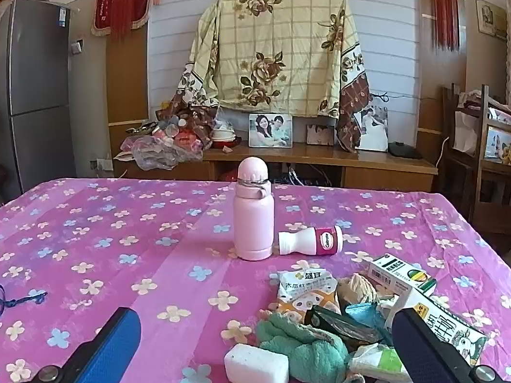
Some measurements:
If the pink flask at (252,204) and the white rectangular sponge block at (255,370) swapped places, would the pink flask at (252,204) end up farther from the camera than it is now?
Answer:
no
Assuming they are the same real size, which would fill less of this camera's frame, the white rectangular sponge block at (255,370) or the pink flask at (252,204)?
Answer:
the pink flask
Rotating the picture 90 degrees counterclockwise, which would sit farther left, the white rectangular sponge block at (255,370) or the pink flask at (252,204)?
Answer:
the pink flask
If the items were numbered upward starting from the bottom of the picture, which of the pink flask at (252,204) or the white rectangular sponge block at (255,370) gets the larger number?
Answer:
the pink flask
